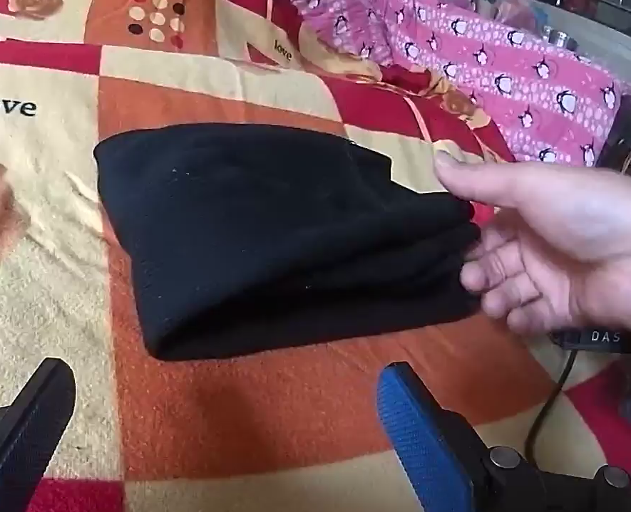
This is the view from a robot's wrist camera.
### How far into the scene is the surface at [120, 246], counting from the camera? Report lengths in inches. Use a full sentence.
The z-distance from the camera to the surface at [120, 246] is 8.3in.

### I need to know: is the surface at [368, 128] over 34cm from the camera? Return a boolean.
true

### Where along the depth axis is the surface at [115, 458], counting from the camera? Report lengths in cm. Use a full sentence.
The camera is separated from the surface at [115, 458] by 12.1cm.

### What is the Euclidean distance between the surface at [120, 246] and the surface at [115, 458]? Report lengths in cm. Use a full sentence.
A string stretched from the surface at [120, 246] to the surface at [115, 458] would measure 12.1cm.

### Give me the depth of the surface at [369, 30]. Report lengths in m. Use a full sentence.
Measured from the camera, the surface at [369, 30] is 1.182m away.

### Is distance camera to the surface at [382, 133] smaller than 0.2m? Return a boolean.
false

